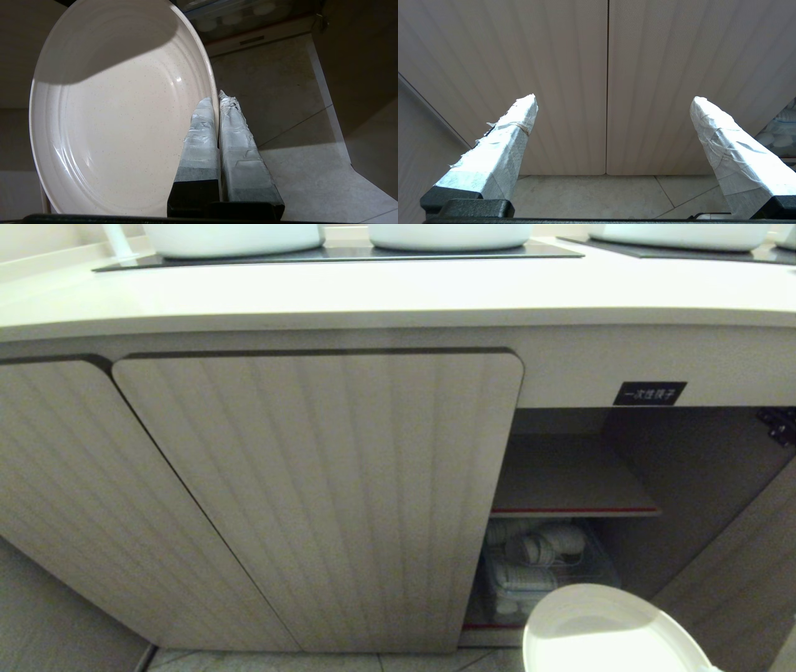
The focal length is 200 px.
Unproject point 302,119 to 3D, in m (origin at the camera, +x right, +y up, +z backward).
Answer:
(0.332, -0.023, -0.647)

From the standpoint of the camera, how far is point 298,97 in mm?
644

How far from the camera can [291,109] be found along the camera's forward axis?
656 mm

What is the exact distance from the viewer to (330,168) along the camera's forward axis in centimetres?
62.1

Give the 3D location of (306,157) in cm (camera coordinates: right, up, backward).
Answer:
(34.8, -14.5, -64.7)

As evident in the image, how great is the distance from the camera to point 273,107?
675 mm

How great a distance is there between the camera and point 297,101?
2.125ft

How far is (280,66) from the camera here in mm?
657

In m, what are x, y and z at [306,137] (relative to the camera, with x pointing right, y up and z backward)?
(0.347, -0.081, -0.646)

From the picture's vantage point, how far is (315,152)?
2.092 ft

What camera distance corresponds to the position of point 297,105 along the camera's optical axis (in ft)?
2.13

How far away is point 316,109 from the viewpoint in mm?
629
